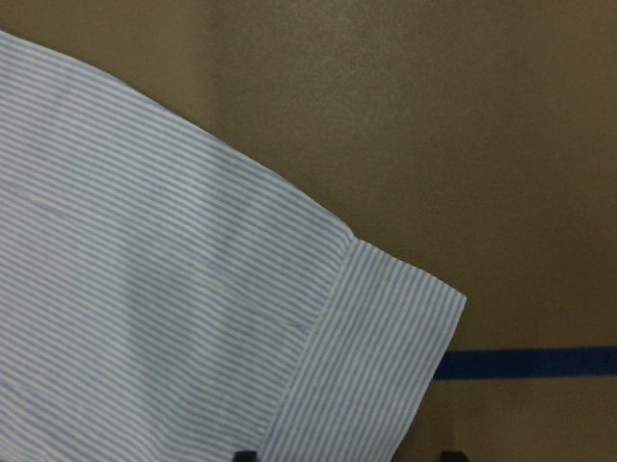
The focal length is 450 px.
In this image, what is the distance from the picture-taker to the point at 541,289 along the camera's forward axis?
15.4cm

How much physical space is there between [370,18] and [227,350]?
128 millimetres

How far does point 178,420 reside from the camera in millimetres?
150

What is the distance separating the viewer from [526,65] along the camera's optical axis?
0.512ft

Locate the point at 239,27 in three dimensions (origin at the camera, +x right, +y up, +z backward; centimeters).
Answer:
(-2.6, 7.4, -16.2)

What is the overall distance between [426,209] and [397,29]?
0.065 meters

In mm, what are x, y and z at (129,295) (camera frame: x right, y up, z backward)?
(-64, -24, -158)

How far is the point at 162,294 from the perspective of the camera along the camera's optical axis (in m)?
0.157

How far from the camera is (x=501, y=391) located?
6.05 inches

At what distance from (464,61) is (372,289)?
0.087 meters

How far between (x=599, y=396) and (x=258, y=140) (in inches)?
5.83

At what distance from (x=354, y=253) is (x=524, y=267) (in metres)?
0.059

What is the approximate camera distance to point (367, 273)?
15.2 cm

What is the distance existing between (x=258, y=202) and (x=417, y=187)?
5.6 centimetres

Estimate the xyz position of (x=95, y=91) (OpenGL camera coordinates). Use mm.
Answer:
(-79, 51, -165)

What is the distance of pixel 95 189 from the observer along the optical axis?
16.4 cm

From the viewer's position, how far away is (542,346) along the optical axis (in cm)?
15.3

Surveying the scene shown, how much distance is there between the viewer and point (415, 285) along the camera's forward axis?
0.500 ft
